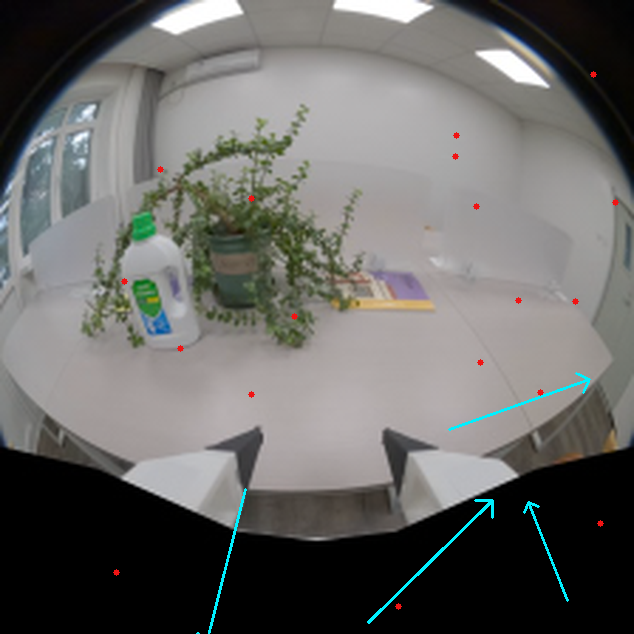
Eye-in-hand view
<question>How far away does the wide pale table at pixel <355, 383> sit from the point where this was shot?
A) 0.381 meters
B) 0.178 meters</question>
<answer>A</answer>
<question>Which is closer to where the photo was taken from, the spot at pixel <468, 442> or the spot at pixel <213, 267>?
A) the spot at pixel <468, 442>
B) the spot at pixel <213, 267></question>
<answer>A</answer>
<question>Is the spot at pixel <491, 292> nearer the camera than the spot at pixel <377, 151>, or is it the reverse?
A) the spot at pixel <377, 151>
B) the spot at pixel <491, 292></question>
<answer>B</answer>
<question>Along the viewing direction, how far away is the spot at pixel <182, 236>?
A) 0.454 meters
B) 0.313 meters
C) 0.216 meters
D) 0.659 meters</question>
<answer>A</answer>
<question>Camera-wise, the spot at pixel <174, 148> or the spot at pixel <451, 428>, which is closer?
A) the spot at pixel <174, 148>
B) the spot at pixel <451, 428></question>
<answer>B</answer>
